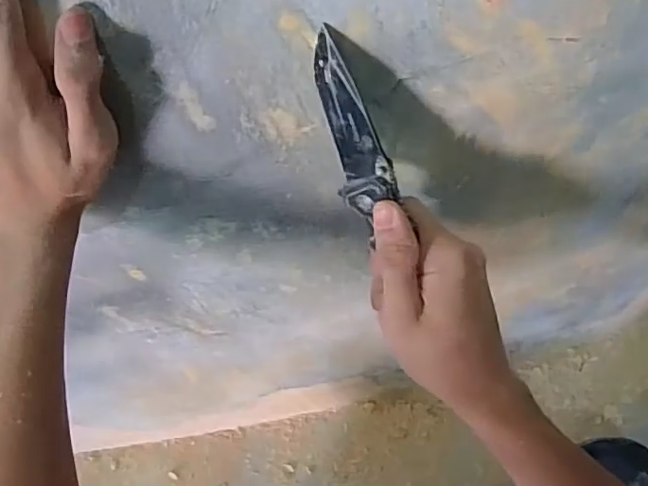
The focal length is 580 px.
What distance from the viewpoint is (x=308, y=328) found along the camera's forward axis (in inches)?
19.81

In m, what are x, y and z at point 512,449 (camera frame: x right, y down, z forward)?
(0.103, 0.117, 0.301)

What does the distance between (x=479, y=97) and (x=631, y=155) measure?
0.477ft

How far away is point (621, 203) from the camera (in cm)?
41.8

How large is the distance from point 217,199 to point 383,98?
4.59 inches

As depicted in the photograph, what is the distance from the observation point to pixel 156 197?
33.3cm

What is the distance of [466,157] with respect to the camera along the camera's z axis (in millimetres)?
347

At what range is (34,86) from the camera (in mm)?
229

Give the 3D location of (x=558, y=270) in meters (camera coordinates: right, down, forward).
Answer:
(0.213, 0.025, 0.501)

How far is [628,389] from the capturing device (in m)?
0.625

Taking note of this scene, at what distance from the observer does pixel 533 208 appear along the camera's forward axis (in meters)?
0.404

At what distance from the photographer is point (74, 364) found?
49.7 cm

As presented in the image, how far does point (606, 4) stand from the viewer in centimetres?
25.2

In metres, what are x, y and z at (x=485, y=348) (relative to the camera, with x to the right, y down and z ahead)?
(0.086, 0.057, 0.303)
